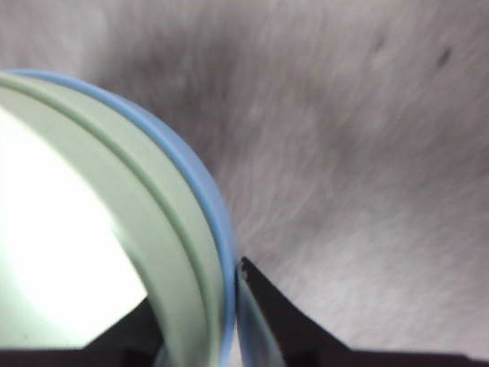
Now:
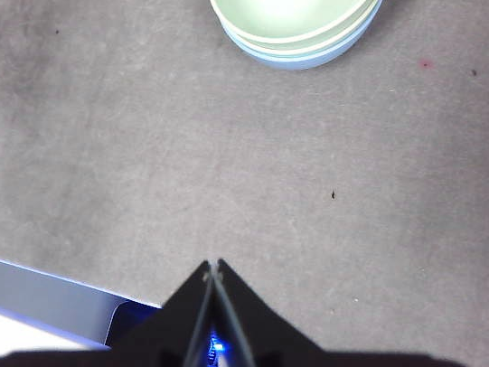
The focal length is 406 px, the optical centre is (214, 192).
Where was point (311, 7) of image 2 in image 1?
out of view
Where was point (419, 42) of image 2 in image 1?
out of view
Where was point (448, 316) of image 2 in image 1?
out of view
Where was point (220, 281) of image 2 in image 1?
on the gripper
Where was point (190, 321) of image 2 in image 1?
on the gripper
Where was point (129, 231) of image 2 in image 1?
out of view
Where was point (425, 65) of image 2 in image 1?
out of view
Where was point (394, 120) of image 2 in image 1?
out of view
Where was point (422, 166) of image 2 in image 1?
out of view
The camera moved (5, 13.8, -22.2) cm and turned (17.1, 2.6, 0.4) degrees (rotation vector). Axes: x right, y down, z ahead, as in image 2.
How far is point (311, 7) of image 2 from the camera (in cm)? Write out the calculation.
Same point in image 1: out of view, so can't triangulate
Estimated depth ≈ 37.3 cm
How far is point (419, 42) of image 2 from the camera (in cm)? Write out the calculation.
Same point in image 1: out of view, so can't triangulate
Estimated depth ≈ 35.0 cm
